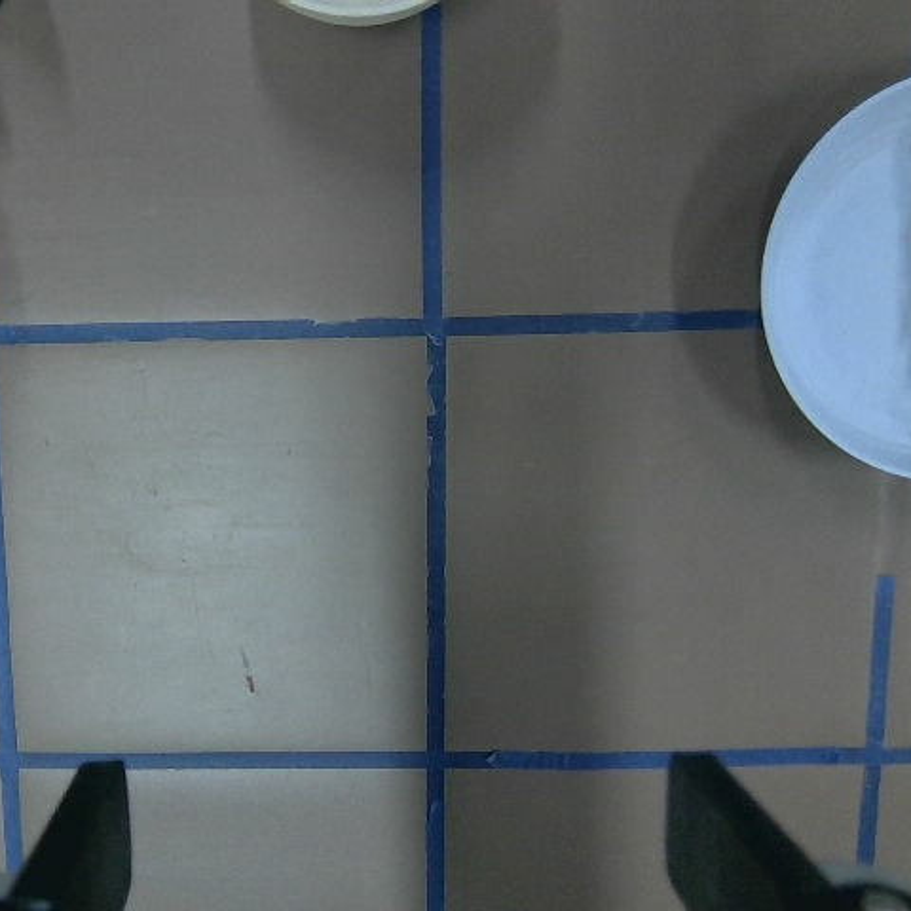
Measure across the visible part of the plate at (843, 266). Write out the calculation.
Physical span ≈ 16.6 cm
Edge pixels: (843, 118), (843, 448)
Span in pixels = 448 - 118 = 330 px
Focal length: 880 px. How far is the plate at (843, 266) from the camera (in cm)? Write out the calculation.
Distance = focal length × physical span / span in pixels = 880 × 16.6 / 330 = 44.3 cm
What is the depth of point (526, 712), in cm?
48.9
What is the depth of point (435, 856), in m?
0.496
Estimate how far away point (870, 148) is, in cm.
44.3
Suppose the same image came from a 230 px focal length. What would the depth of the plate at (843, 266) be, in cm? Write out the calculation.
Distance = focal length × physical span / span in pixels = 230 × 16.6 / 330 = 11.6 cm
